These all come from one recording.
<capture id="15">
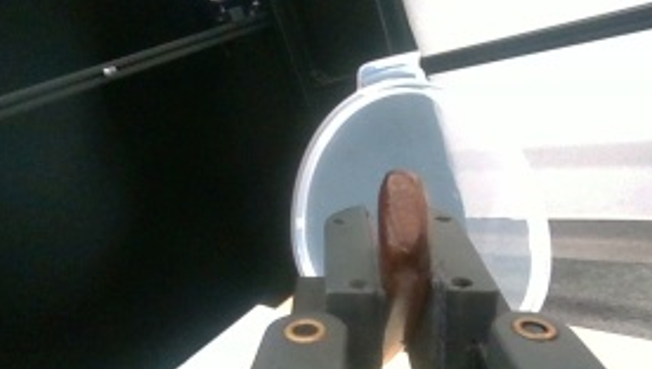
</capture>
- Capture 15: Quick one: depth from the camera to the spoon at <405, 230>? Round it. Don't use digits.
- nine centimetres
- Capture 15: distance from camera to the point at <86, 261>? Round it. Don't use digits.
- one hundred sixteen centimetres
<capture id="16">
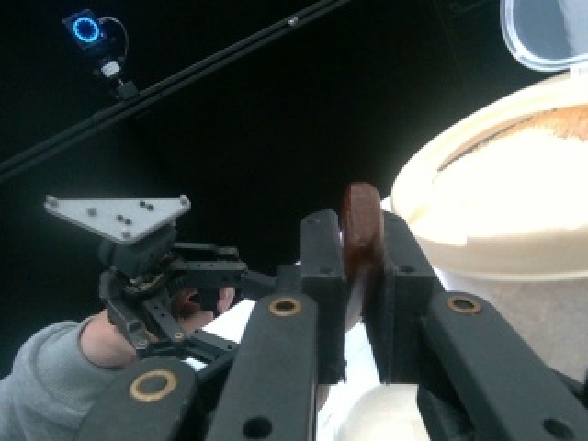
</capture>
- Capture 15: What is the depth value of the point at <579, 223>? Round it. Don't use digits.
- one hundred ninety centimetres
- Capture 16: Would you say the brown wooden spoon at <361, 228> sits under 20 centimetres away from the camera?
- yes
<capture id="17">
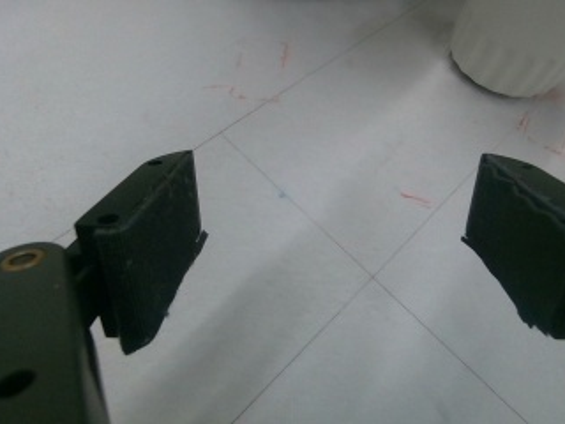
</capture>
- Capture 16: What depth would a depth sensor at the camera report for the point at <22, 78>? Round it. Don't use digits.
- ninety-eight centimetres
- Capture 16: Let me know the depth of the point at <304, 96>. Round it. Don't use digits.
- one hundred twenty-four centimetres
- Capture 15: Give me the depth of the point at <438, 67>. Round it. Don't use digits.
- one hundred twenty-five centimetres
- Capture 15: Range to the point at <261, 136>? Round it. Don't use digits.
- one hundred forty-eight centimetres
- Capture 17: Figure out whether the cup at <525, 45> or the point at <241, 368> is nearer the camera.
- the point at <241, 368>
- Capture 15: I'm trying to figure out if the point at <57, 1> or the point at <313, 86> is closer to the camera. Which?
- the point at <57, 1>
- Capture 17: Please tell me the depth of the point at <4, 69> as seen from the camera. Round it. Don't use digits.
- nineteen centimetres
